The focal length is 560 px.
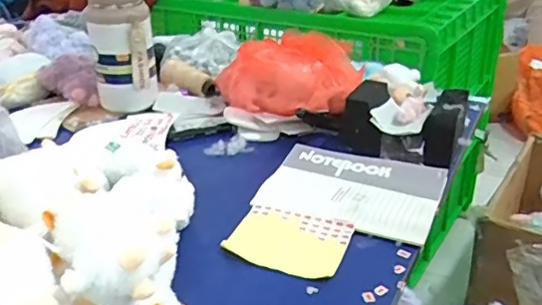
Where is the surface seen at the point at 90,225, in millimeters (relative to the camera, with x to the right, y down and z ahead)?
(-147, 60, 453)

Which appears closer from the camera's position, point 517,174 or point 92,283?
point 92,283

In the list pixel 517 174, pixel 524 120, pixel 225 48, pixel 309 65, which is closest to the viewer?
pixel 309 65

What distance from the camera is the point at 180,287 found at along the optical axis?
508 mm

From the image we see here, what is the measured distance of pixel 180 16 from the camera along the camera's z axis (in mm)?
1167

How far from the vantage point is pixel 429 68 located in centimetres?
100.3

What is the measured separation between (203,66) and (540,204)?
90.8cm

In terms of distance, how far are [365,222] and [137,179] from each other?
25.1 centimetres

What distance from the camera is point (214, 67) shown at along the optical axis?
1.005 metres

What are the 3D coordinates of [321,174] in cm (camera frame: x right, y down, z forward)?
(6.2, 2.8, 68.9)

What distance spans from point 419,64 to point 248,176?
0.446 meters

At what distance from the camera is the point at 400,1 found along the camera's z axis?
1.164 m

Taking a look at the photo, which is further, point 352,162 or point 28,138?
point 28,138

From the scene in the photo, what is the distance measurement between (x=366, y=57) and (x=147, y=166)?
1.718ft

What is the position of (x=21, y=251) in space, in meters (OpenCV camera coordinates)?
(-0.186, 0.074, 0.413)

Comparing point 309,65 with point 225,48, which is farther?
point 225,48

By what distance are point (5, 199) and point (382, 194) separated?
395 millimetres

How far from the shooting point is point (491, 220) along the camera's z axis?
3.528ft

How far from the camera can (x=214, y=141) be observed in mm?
778

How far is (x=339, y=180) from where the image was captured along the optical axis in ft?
2.215

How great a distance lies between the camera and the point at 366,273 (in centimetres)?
53.6

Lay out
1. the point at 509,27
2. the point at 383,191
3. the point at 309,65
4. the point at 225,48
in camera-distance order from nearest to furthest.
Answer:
the point at 383,191 < the point at 309,65 < the point at 225,48 < the point at 509,27

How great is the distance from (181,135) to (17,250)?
412mm
